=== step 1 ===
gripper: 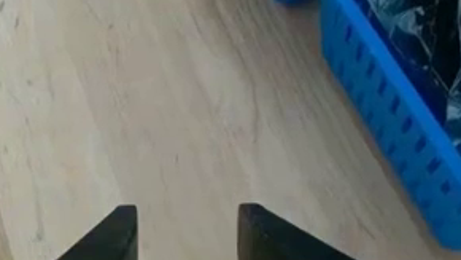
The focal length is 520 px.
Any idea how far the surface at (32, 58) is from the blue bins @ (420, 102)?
6.1 inches
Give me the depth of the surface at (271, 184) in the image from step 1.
7.9 inches
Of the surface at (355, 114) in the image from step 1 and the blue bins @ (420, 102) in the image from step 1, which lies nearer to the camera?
the blue bins @ (420, 102) in the image from step 1
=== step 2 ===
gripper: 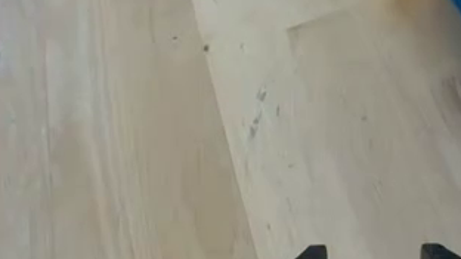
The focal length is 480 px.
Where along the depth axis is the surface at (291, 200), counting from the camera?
8.6 inches
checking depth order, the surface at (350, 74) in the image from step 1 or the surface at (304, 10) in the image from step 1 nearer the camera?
the surface at (350, 74) in the image from step 1
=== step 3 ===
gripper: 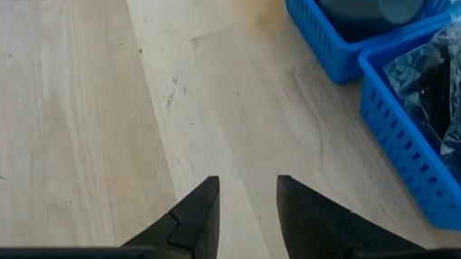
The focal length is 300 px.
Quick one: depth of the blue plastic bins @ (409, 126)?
5.9 inches
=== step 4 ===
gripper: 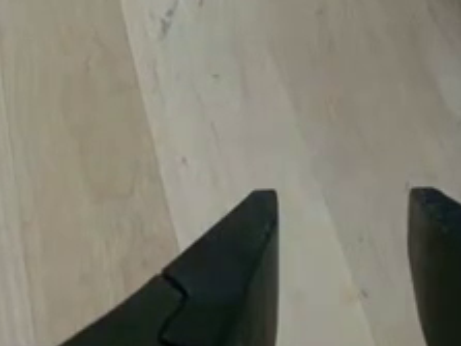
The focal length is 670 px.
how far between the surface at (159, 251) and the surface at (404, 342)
3.0 inches
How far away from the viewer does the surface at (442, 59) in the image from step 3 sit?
6.4 inches
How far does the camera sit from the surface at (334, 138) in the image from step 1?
8.3 inches
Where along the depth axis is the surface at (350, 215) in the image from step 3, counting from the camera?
2.9 inches
